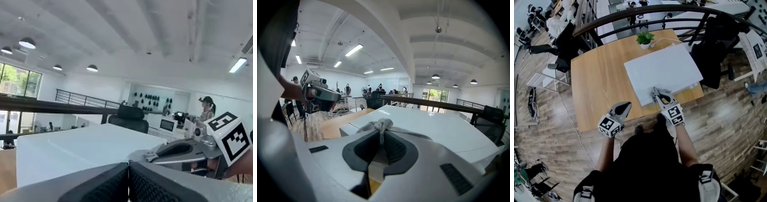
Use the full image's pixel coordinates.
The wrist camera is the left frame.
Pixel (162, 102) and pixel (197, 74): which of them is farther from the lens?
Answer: Pixel (162, 102).
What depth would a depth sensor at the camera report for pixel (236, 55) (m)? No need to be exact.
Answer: Approximately 3.5 meters.
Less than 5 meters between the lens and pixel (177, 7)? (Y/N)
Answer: Y.
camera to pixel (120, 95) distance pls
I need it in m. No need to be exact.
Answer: Approximately 6.0 meters.
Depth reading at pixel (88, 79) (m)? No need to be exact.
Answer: Approximately 6.2 meters.
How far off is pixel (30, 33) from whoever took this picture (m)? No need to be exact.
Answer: Approximately 4.6 meters.
